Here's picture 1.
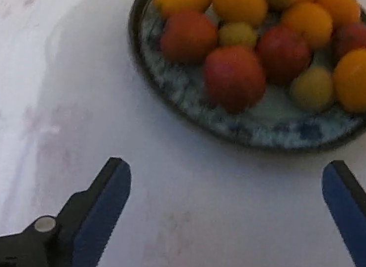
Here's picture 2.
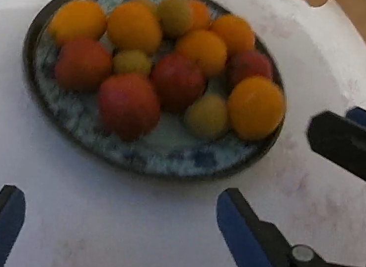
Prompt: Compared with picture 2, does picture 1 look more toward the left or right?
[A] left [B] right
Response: [A] left

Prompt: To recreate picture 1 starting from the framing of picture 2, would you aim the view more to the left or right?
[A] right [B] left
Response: [B] left

